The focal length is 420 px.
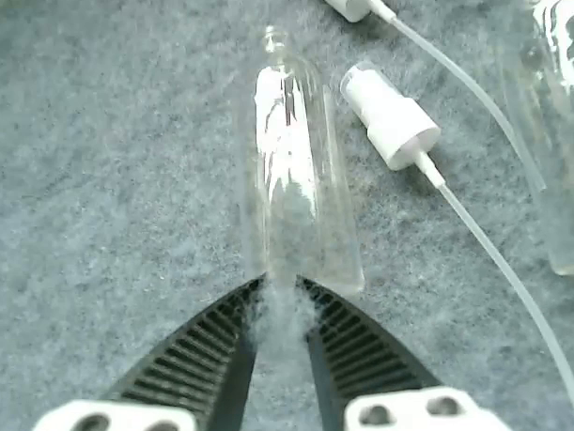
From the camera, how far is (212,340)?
0.103 m

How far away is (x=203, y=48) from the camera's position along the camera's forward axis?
0.216 m

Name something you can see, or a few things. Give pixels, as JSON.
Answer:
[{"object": "clear bottle", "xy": [292, 172]}]

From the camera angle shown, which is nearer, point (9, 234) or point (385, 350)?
point (385, 350)

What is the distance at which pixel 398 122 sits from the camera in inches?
6.20

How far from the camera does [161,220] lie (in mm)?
207

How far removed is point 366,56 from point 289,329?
0.125m

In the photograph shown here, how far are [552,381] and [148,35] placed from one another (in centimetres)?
24.0

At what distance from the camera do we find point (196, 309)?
192 mm

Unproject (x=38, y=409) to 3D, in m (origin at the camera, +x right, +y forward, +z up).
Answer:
(-0.124, 0.212, -0.097)

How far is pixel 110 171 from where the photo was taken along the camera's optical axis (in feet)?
0.732

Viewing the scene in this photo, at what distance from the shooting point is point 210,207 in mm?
199

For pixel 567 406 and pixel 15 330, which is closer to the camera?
pixel 567 406

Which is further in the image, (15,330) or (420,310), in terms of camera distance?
(15,330)

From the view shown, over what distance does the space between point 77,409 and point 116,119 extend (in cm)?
18.3

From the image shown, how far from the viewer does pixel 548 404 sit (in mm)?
140

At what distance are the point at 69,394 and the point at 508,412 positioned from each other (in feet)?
0.631

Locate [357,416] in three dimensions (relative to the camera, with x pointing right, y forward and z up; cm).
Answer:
(1.2, 7.4, -3.5)
